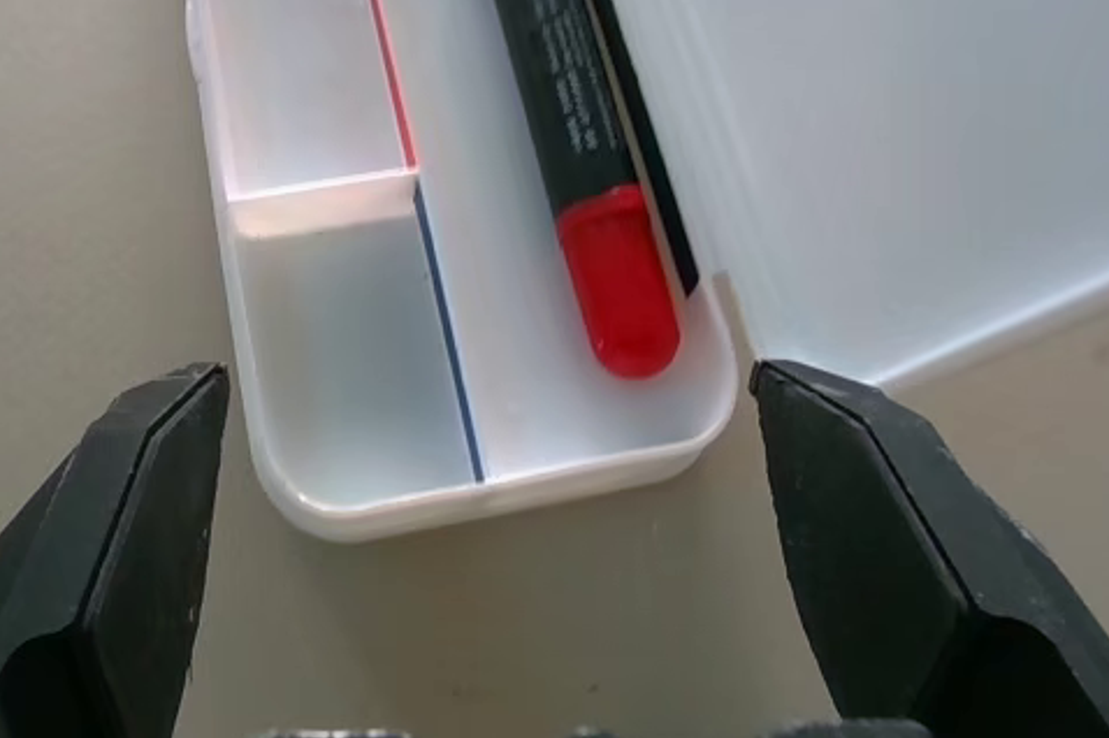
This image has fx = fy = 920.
[request] The length of the red cap is what? Round it.
[reply] 0.03 meters
[request] 0.03 meters of clearance, enough for the red cap?
[reply] yes
